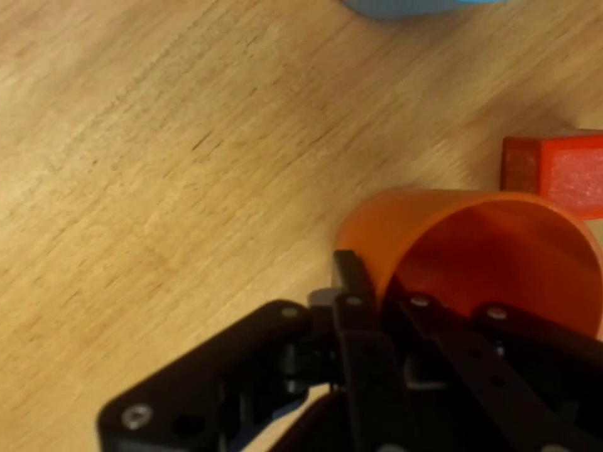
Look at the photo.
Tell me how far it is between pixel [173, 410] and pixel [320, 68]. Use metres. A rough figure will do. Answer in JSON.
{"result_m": 0.16}
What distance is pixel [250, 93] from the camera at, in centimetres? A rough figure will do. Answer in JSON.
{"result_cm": 20}
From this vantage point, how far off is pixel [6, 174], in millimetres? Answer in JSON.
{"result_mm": 197}
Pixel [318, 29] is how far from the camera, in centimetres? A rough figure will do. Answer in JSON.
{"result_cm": 20}
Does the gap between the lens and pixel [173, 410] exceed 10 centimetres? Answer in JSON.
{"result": false}
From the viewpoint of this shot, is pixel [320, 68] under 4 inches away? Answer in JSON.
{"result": false}
